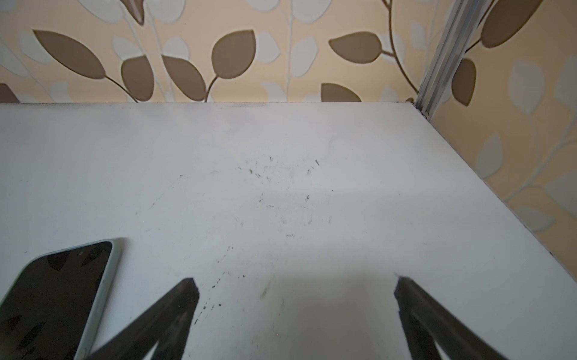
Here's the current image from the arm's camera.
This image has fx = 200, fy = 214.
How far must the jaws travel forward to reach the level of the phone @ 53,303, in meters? 0.043 m more.
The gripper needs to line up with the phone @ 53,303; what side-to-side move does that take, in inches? About 8.0 in left, I think.
